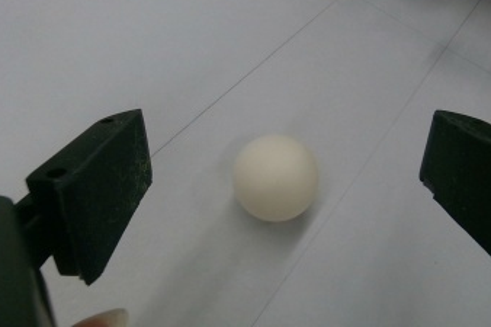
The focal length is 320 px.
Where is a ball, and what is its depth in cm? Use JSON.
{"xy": [275, 166], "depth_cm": 13.2}
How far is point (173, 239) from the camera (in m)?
0.147
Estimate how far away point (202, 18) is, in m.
0.223
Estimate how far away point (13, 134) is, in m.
0.161
